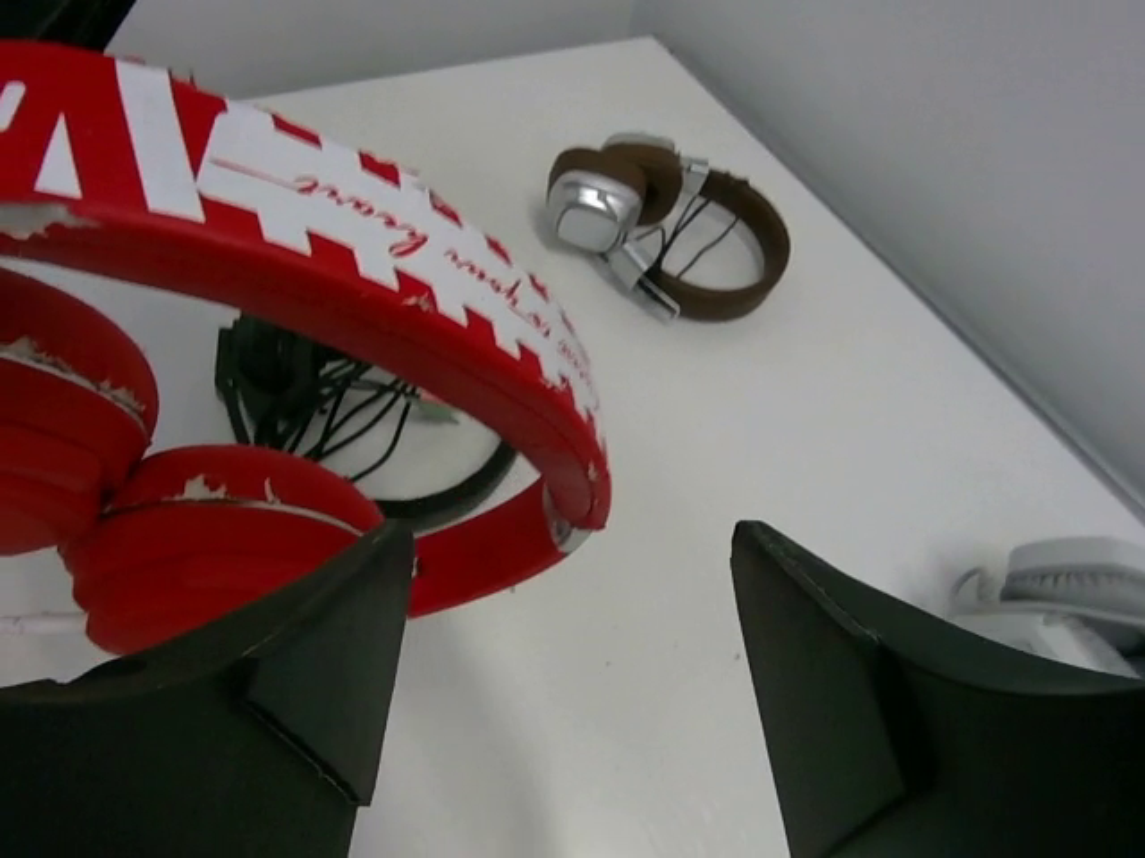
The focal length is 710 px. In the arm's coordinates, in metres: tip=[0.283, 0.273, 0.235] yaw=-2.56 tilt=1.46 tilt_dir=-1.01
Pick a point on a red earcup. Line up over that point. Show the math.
Red earcup: pixel (77, 383)
Where the gripper would land: (572, 539)
Offset right in the image ≈ -0.109 m
Offset up in the image ≈ 0.030 m
Image right, in the arm's axes = (cos(yaw), sin(yaw)) = (cos(-2.56), sin(-2.56)) = (-0.836, -0.549)
Image up, in the arm's axes = (-sin(yaw), cos(yaw)) = (0.549, -0.836)
Move = offset right · image right + offset up · image up = -0.109 · (-0.836, -0.549) + 0.030 · (0.549, -0.836) = (0.108, 0.035) m
Goal = tip + move = (0.283, 0.273) + (0.108, 0.035) = (0.391, 0.308) m
Length of the move = √(0.108² + 0.035²) = 0.114 m
Lined up already (within 0.02 m)? 0.114 ≥ 0.02, so no
